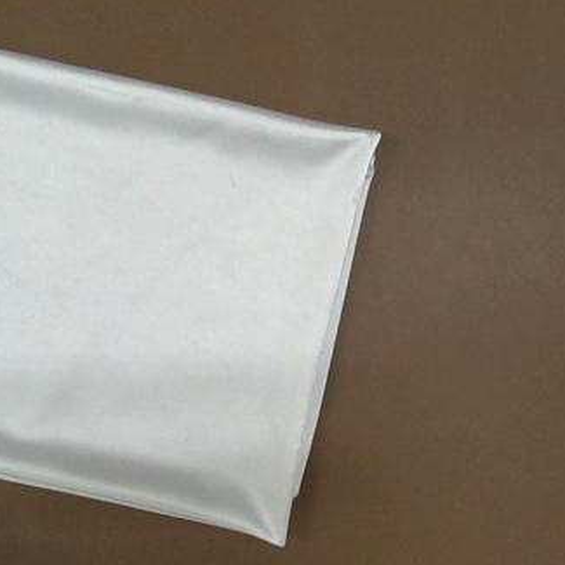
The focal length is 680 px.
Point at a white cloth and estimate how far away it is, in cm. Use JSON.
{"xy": [73, 273], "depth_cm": 56.2}
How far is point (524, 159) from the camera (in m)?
0.56
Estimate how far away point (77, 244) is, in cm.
56.0
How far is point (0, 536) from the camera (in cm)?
57.9
